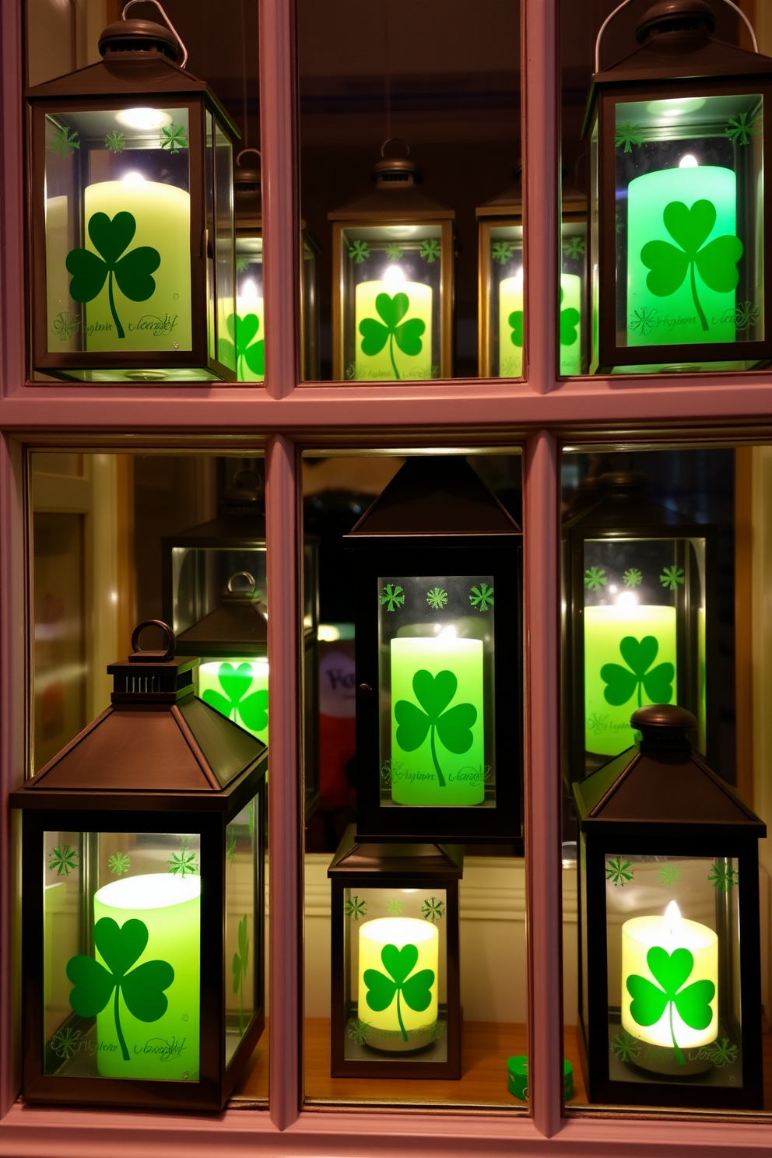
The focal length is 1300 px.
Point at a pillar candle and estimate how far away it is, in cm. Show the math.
Position in the image: (182, 994)
Endpoints: (152, 1077), (159, 873)
Apparent size = √((159 - 152)² + (1077 - 873)²) = 204 px
Physical size ≈ 14.0 cm
Distance = focal length · physical size / apparent size = 1300 · 14.0 / 204 = 89.2 cm
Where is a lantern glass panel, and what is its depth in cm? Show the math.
Position in the image: (689, 220)
Endpoints: (686, 343), (691, 97)
Apparent size = √((691 - 686)² + (343 - 97)²) = 246 px
Physical size ≈ 16.8 cm
Distance = focal length · physical size / apparent size = 1300 · 16.8 / 246 = 88.8 cm
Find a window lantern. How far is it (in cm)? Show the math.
Position in the image: (142, 899)
Endpoints: (128, 1103), (163, 624)
Apparent size = √((163 - 128)² + (1103 - 624)²) = 480 px
Physical size ≈ 33.3 cm
Distance = focal length · physical size / apparent size = 1300 · 33.3 / 480 = 90.2 cm
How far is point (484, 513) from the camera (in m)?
0.929
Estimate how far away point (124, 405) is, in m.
0.908
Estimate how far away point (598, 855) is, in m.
0.898
